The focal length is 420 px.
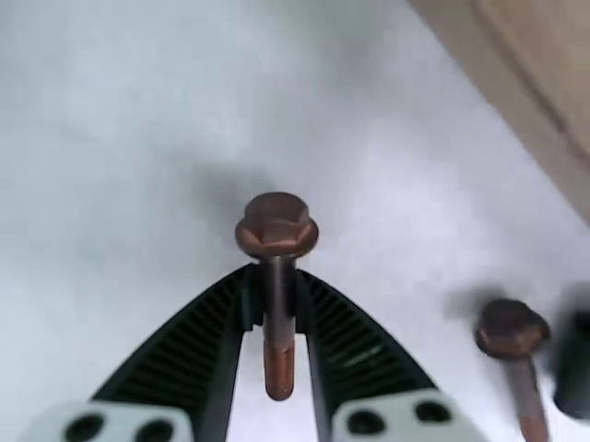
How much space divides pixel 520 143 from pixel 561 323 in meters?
0.067

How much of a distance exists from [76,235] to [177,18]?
0.080 m

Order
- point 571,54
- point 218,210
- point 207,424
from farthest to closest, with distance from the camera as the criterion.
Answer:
1. point 218,210
2. point 571,54
3. point 207,424

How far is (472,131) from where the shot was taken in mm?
115

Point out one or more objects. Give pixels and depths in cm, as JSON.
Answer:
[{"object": "held bolt", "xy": [277, 227], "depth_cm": 10.3}]

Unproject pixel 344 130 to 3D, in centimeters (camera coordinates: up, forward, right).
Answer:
(2.6, 11.8, 1.4)

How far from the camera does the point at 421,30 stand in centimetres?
10.5

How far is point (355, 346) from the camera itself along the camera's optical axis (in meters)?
0.095

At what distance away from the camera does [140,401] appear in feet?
0.261

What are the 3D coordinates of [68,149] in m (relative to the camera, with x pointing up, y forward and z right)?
(0.022, 0.129, -0.070)

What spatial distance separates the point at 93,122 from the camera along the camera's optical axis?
12.4 cm

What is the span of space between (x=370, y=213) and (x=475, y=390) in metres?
0.084

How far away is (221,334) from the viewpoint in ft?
0.329

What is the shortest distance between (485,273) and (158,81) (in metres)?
0.116

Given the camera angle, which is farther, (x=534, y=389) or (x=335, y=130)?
(x=534, y=389)

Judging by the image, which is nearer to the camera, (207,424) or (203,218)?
(207,424)

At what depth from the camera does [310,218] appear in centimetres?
10.7

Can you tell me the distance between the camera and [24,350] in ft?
0.557
